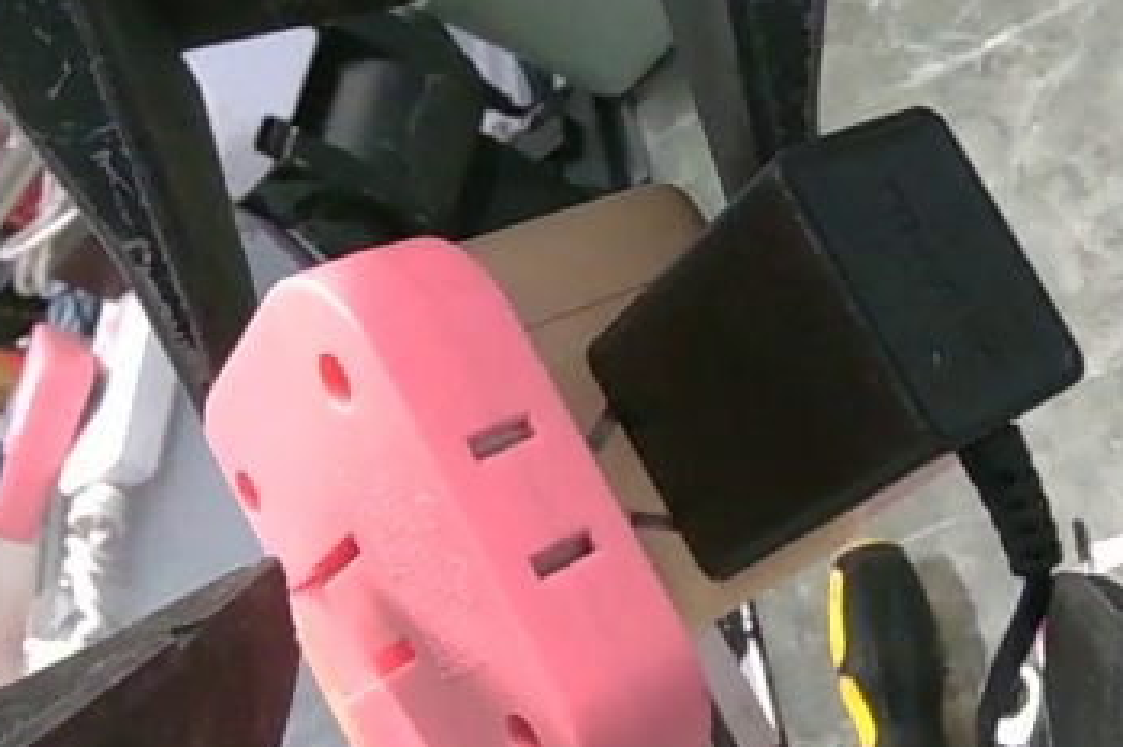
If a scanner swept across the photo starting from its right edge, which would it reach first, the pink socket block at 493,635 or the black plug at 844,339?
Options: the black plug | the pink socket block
the black plug

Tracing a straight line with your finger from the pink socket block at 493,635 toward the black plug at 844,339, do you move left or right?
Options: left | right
right

